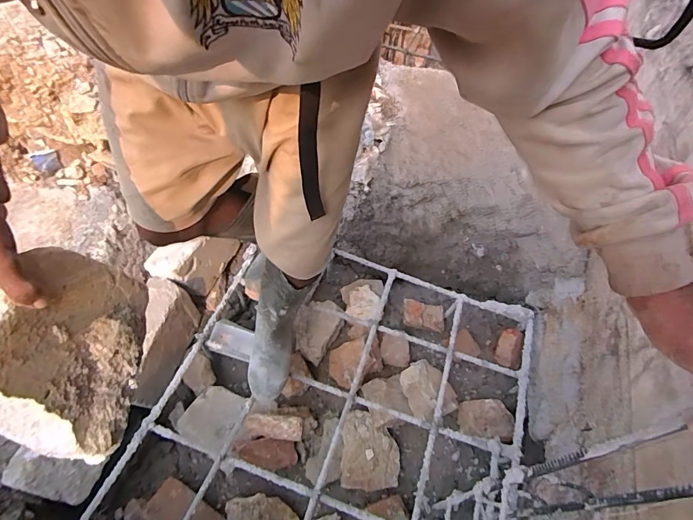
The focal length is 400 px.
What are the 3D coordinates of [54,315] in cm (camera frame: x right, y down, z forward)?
(-32.9, 6.3, 45.4)

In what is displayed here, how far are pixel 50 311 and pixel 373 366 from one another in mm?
916

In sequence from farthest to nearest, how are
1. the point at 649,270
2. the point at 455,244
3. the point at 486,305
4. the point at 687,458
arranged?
the point at 455,244 > the point at 486,305 > the point at 687,458 > the point at 649,270

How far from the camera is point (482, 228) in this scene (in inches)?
52.15

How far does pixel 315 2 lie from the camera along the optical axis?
0.174 metres

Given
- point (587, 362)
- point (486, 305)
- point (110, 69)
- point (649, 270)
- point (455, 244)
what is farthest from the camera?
point (455, 244)

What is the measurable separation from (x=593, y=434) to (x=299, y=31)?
1005mm

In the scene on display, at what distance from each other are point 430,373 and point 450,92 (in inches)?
40.95

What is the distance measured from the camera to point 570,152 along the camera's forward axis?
31.5cm

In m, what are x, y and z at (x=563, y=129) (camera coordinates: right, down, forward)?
(0.166, -0.100, 0.308)

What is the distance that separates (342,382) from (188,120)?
34.61 inches

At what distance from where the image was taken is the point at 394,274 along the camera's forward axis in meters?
1.264

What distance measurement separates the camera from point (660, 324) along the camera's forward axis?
12.35 inches

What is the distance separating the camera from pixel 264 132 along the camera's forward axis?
0.554 meters

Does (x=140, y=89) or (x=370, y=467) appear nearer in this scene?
(x=140, y=89)

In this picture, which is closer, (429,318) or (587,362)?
(587,362)

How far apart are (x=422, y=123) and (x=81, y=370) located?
129.1 cm

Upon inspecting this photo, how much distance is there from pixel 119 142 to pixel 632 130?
60.6 centimetres

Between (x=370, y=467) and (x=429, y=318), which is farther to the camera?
(x=429, y=318)

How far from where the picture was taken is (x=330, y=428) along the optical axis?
3.723 feet

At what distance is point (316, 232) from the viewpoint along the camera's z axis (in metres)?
0.611

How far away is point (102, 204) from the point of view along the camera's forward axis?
114.7cm

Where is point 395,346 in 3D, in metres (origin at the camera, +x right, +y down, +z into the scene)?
(0.154, 0.272, 1.271)
